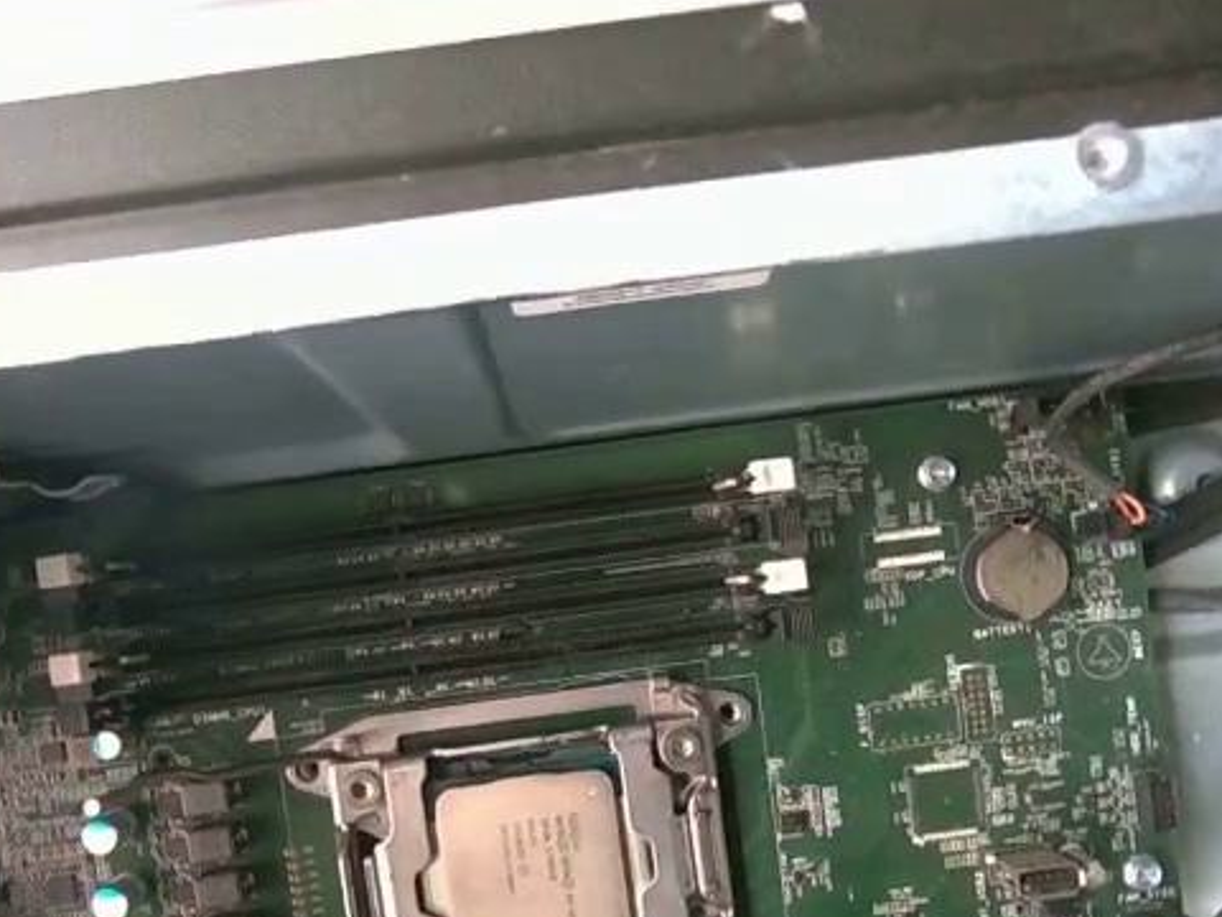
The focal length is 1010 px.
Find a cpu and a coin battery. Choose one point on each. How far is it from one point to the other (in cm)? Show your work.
Cpu: at (523, 869), depth ≈ 22.0 cm
Coin battery: at (1017, 571), depth ≈ 22.2 cm
Offset across the image ≈ 12.7 cm
Depth offset = 22.2 − 22.0 = 0.2 cm
Straight-line distance = √(offset across the image² + depth offset²) = √(12.7² + 0.2²) = 12.7 cm
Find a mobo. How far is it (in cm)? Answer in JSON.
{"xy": [910, 745], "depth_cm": 22.8}
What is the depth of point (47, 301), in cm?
7.4
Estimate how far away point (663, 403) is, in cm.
20.1
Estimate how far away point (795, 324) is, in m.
0.149
